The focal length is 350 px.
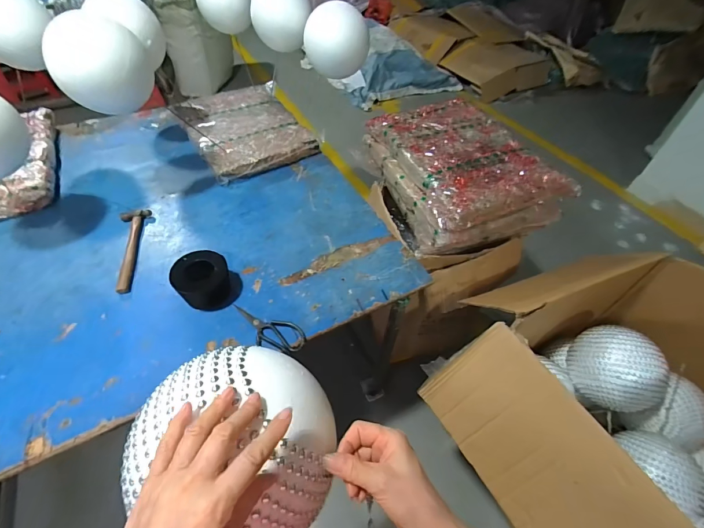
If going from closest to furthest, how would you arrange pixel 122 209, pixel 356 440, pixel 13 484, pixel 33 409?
pixel 356 440, pixel 33 409, pixel 122 209, pixel 13 484

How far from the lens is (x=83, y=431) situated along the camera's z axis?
615 mm

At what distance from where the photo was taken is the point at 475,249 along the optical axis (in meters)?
1.005

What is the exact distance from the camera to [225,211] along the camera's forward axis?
1014 mm

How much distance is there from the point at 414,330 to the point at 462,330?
0.998ft

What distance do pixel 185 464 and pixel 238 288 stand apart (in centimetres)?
60.8

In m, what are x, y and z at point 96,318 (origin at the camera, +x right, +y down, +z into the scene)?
(-0.564, 0.119, 0.768)

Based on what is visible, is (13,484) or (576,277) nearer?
(576,277)

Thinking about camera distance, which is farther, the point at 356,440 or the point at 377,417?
the point at 377,417

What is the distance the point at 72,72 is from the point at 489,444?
1.224 meters

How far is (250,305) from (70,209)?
26.47 inches

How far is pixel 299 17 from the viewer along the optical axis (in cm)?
115.5

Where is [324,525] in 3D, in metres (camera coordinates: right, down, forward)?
(-0.085, 0.812, 1.079)

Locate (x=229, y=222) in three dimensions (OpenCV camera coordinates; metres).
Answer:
(-0.344, -0.116, 0.977)

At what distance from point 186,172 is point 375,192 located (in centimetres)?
62.7

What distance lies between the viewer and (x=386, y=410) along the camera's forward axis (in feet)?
4.578

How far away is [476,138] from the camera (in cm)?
106.6

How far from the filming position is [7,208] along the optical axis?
0.963m

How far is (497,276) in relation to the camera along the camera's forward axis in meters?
1.070

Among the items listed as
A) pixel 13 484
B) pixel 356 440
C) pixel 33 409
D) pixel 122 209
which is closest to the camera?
pixel 356 440

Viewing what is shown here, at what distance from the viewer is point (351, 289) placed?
827mm

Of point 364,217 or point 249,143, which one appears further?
point 249,143

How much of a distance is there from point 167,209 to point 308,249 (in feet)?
1.511
